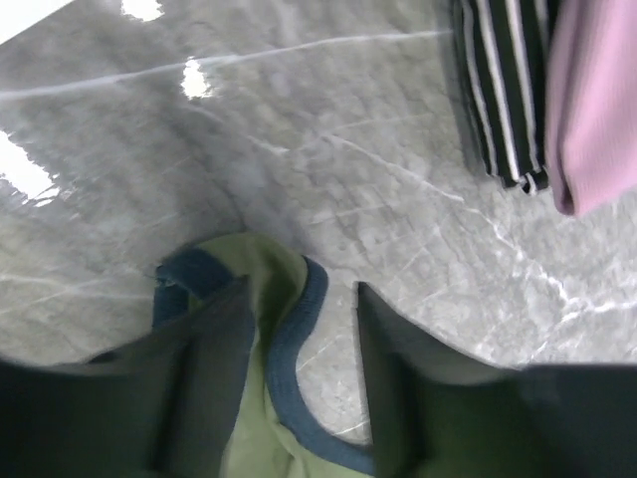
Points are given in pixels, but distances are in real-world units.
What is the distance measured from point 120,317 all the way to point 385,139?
142 millimetres

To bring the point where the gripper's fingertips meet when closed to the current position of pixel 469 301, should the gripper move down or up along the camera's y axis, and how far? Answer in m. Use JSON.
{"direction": "down", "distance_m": 0.021}

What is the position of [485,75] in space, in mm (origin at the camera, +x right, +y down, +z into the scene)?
(70, -69, 161)

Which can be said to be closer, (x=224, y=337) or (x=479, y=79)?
(x=224, y=337)

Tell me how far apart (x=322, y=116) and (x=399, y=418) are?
0.418 feet

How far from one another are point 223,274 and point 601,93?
0.515ft

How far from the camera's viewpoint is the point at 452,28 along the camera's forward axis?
169mm

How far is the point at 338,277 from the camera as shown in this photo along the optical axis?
202 mm

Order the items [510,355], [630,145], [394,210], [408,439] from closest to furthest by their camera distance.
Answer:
[408,439]
[630,145]
[394,210]
[510,355]

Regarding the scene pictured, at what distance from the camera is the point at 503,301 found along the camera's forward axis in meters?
0.264

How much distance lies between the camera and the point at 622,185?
156mm

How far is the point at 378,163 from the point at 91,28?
0.402 feet

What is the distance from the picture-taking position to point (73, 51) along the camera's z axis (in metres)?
0.125

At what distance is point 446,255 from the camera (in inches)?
8.90

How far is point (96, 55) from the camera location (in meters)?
0.128

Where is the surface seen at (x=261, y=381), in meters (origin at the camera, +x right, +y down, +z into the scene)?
(-0.029, 0.073, 0.204)

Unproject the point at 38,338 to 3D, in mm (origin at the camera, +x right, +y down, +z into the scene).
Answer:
(-114, 39, 157)

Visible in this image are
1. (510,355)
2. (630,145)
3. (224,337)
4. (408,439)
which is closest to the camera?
(408,439)

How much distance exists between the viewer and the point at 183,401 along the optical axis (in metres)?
0.076

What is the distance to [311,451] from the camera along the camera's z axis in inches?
9.56

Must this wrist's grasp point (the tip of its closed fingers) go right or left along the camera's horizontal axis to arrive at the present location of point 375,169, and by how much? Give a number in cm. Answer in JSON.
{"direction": "right", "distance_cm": 3.4}

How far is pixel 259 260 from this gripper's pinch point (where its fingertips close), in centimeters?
2.9

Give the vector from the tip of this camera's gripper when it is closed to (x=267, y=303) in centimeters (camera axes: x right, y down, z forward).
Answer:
(-1.7, 1.0, 2.7)

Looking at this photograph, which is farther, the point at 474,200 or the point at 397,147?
the point at 474,200

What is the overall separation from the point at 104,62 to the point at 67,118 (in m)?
0.023

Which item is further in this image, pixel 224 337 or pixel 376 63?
pixel 376 63

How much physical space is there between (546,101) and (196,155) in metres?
0.136
